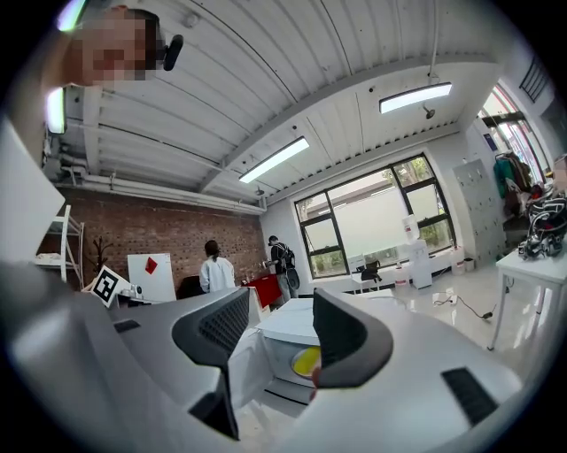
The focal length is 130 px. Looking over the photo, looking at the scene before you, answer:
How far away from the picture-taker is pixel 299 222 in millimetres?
3648

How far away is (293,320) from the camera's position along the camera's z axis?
382 mm

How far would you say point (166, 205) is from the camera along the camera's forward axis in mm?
2044

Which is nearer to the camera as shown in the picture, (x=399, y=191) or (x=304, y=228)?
(x=399, y=191)

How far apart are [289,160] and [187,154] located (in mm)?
1776

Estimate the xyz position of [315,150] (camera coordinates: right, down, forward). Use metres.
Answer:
(0.617, -1.415, 2.279)

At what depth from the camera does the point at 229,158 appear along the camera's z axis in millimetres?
1901

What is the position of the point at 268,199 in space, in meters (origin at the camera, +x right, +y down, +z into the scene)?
(-0.408, -0.780, 3.840)

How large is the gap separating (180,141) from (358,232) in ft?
12.23

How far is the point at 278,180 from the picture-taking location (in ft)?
10.24

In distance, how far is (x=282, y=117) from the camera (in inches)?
53.98

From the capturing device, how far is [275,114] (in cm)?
141.2

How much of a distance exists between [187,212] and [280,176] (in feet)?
7.03

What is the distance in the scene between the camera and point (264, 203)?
12.341ft

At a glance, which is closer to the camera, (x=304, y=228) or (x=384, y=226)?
(x=384, y=226)

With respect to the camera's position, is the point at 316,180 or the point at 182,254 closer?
the point at 182,254

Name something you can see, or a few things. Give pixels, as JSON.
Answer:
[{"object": "corn", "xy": [305, 361]}]

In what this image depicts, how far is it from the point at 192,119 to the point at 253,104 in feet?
2.46
